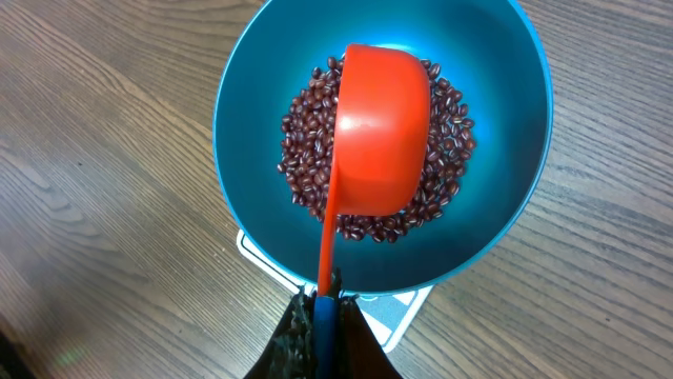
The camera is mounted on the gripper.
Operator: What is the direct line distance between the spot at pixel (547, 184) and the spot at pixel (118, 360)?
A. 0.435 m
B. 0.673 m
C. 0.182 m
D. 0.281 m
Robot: A
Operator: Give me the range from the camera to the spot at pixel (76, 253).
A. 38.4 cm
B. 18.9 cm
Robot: A
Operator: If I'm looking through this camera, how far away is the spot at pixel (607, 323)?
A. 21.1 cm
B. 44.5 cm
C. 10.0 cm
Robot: A
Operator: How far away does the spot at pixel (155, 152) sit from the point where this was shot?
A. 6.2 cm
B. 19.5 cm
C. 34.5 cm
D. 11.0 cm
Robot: C
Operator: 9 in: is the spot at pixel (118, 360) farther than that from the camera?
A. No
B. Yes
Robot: B
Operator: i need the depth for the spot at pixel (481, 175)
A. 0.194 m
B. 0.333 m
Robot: A
